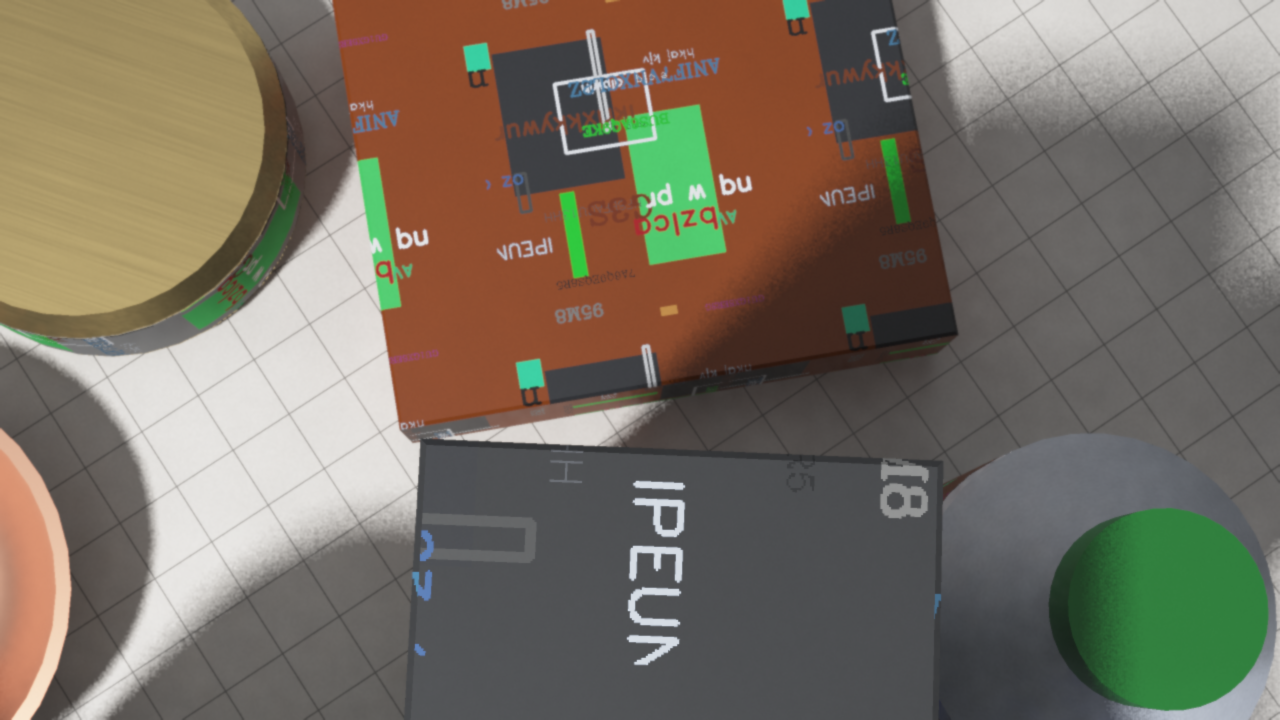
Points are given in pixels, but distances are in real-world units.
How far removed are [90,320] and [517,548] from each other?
216 millimetres

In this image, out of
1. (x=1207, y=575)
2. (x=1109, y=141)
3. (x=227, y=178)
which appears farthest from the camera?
(x=1109, y=141)

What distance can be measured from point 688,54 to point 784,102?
0.02 metres

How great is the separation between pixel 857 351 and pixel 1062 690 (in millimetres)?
117

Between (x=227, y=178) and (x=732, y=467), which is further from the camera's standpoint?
(x=227, y=178)

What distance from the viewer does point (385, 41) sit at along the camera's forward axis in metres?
0.42

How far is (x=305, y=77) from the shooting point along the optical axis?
44.8 cm

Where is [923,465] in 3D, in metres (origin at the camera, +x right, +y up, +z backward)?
(0.031, -0.012, -0.217)

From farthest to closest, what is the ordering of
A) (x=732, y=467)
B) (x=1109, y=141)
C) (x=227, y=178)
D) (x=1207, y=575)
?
(x=1109, y=141)
(x=227, y=178)
(x=1207, y=575)
(x=732, y=467)

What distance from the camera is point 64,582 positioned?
402mm

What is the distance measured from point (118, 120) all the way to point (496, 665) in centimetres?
23.3

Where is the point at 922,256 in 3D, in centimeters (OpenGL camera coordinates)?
(6.0, 2.2, -41.4)

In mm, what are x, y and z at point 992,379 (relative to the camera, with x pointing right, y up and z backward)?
(79, -4, -440)

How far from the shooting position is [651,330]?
0.41 metres

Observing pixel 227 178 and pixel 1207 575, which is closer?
pixel 1207 575

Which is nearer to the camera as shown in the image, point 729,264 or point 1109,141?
point 729,264

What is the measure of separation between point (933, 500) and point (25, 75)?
0.26 m

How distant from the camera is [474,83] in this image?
0.42m

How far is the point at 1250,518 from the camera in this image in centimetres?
43.7

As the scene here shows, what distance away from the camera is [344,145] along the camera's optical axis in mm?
446

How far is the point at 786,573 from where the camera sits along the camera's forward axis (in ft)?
0.71

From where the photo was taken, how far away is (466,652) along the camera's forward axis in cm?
21.4

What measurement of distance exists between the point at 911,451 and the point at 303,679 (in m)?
0.14
